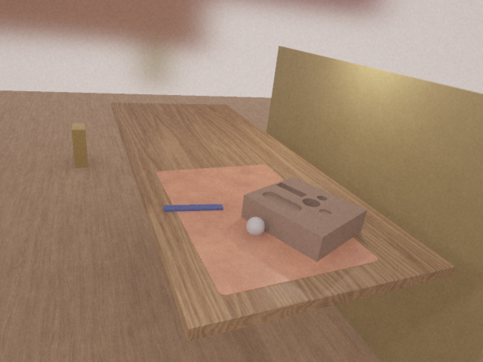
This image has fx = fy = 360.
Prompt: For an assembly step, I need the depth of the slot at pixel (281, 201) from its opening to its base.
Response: 0.007 m

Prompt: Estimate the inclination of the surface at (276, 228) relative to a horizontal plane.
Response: 90 deg

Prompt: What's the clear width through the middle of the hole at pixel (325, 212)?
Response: 0.026 m

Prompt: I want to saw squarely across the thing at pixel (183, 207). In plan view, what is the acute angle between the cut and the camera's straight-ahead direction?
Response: 14 deg

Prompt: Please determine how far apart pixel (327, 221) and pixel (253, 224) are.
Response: 0.153 m

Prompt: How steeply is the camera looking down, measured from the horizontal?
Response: 24 deg

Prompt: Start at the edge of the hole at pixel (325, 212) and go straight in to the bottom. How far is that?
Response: 0.004 m

